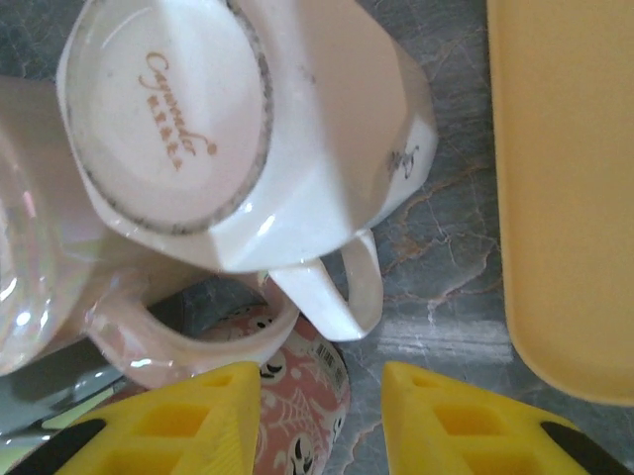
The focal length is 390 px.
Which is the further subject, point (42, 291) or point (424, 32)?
point (424, 32)

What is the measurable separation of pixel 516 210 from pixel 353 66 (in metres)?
0.106

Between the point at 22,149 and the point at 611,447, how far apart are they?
0.229 meters

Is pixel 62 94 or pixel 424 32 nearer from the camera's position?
pixel 62 94

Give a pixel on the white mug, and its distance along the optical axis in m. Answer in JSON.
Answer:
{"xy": [297, 147], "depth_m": 0.067}

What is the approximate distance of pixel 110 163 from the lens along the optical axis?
0.076m

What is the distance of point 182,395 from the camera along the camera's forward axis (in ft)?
0.236

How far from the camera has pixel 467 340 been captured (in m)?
0.170

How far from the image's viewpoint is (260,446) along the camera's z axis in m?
0.124

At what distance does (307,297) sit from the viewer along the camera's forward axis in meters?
0.113

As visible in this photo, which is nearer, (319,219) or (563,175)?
(319,219)

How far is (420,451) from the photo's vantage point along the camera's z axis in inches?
2.43

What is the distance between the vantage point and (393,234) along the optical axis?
172 mm

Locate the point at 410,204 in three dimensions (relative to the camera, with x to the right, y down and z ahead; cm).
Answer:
(3.8, -1.3, 16.6)

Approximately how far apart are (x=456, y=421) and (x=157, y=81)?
8.3 cm

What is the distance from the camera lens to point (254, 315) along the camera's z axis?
18.0 cm

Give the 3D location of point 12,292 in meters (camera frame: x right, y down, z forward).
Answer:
(-0.078, 0.015, 0.097)

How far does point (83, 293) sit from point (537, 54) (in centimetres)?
16.8
